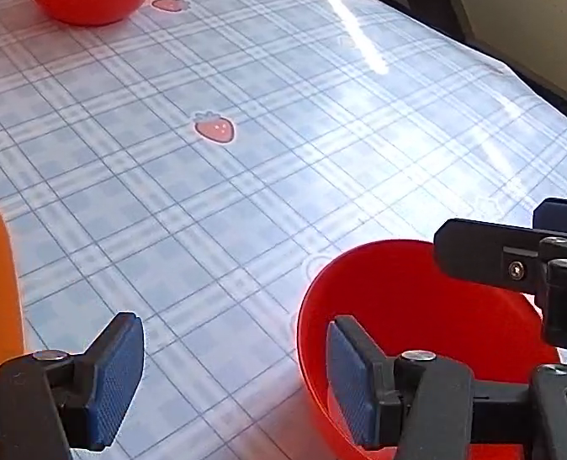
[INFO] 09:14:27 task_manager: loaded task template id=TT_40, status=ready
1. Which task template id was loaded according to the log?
The loaded task template id was TT_40.
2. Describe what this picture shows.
A black gripper with blue pads is held over a surface with a checked, strawberry-patterned cover, with red containers and part of an orange object in view.
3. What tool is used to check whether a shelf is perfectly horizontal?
A spirit level
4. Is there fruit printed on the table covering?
Yes, there are strawberries printed on it.
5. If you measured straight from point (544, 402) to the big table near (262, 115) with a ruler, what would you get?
0.313 m
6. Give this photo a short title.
Gripper above a checked tablecloth
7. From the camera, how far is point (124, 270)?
0.271 m
